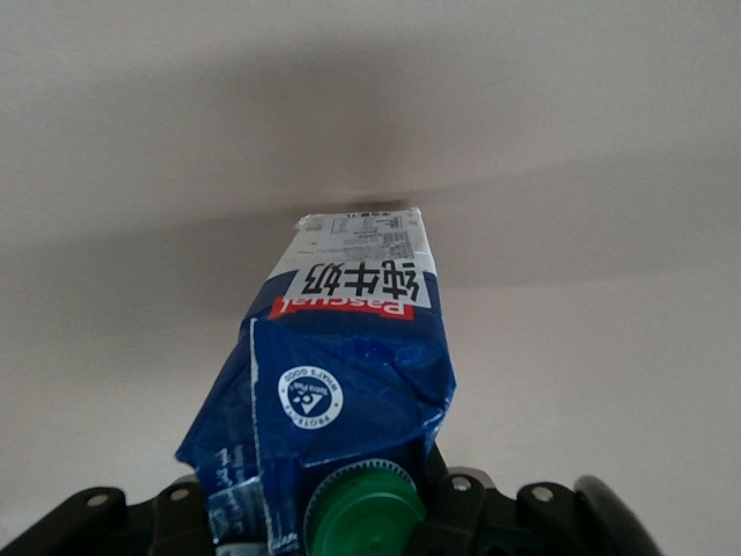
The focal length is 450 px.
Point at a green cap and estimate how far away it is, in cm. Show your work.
Pixel: (364, 510)
Opposite edges: (308, 508), (424, 508)
Apparent size = 424 − 308 = 116 px
Actual size ≈ 2.9 cm
Depth = focal length × actual size / apparent size = 450 × 2.9 / 116 = 11.2 cm
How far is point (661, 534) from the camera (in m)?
0.50
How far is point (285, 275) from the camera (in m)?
0.19
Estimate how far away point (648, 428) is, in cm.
41.0
